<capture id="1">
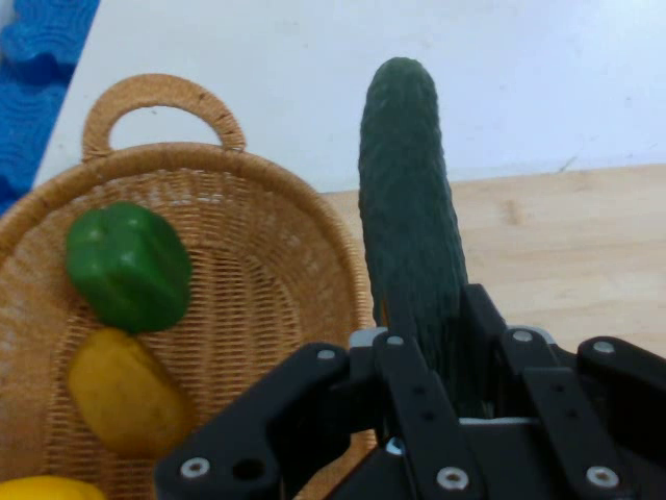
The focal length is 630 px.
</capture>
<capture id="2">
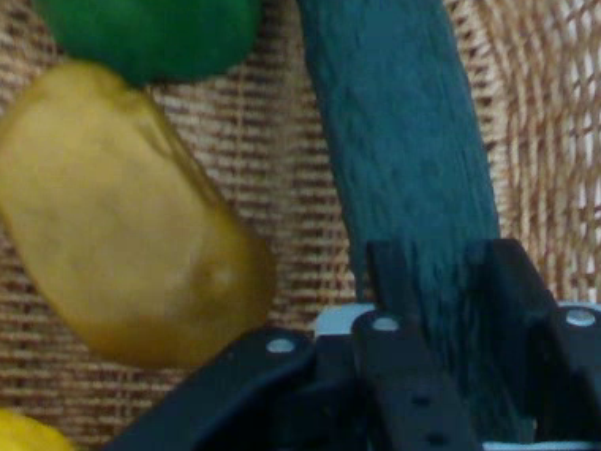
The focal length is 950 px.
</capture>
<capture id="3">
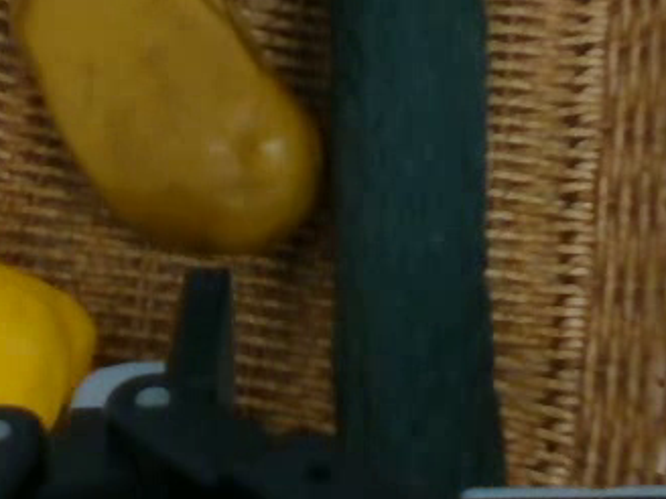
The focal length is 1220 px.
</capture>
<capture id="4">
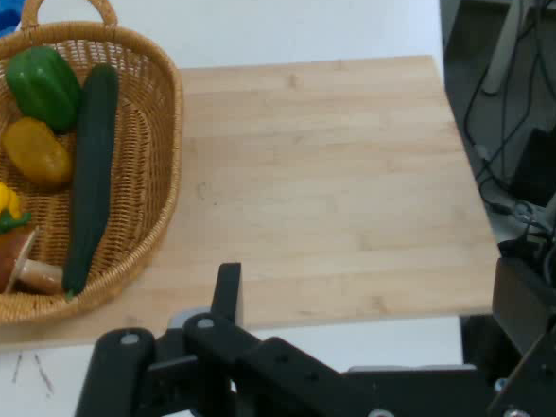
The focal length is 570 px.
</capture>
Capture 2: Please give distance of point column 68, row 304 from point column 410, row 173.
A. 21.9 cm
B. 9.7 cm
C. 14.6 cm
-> B.
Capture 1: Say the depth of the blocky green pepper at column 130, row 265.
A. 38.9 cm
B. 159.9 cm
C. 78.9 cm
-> A.
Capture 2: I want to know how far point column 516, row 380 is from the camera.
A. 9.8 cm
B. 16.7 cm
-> B.
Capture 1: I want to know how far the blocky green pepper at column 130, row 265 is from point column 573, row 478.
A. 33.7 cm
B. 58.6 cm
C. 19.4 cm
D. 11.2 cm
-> A.
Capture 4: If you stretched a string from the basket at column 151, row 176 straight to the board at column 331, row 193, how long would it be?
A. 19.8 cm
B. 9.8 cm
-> A.
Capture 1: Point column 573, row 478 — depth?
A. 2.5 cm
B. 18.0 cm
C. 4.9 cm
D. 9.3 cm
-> D.
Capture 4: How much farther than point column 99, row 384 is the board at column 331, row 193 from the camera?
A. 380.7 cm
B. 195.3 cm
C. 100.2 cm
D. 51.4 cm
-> D.
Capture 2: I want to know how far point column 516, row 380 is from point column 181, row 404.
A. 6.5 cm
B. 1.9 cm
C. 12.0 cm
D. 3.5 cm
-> A.
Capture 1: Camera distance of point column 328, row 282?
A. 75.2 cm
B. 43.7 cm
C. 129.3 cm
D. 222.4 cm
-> B.
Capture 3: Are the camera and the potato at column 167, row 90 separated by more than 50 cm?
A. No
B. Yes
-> A.
